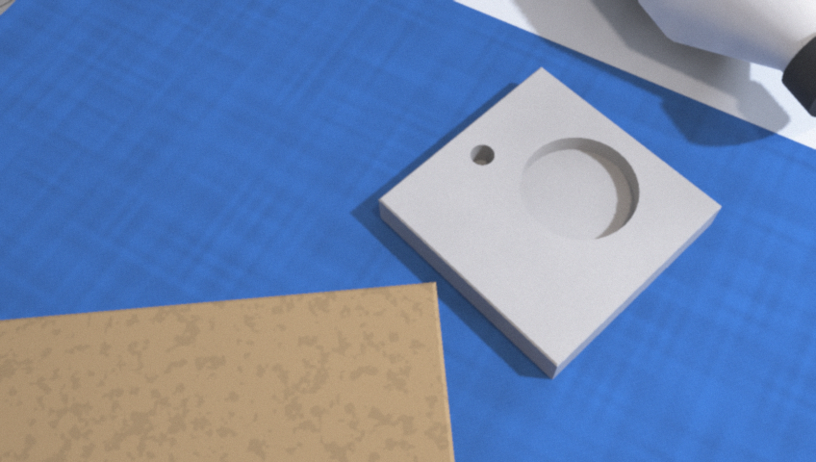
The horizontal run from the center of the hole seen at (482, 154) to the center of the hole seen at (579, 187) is 31 mm.
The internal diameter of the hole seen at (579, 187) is 36 mm.
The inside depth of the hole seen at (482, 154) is 9 mm.
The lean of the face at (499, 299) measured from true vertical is 90°.
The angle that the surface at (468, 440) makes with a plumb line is 90°.
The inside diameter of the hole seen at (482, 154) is 8 mm.
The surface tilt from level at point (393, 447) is 0°.
